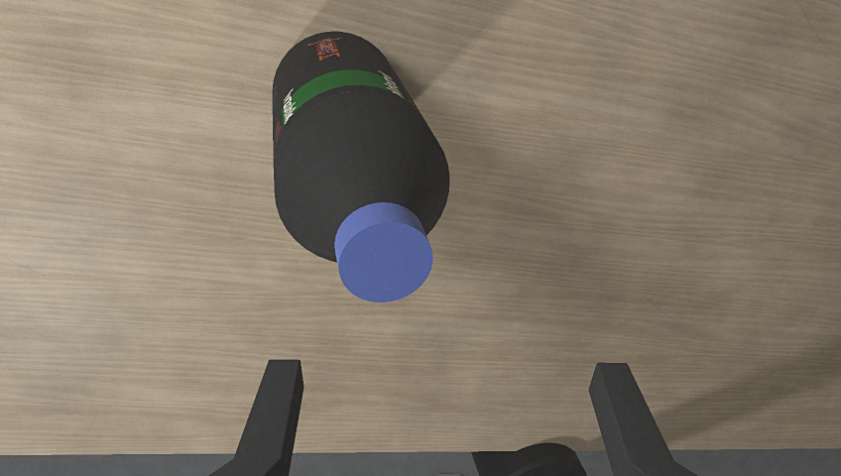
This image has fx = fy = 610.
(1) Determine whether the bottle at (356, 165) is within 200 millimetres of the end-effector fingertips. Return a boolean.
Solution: true
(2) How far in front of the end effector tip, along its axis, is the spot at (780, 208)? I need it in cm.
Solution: about 27.9 centimetres
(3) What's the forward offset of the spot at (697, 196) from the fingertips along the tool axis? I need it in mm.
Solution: about 267 millimetres
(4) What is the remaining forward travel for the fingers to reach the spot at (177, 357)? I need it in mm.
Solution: about 189 millimetres
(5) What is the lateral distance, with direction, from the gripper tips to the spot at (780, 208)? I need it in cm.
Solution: 26.1 centimetres to the right
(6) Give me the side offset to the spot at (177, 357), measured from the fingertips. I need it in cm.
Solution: 16.3 centimetres to the left
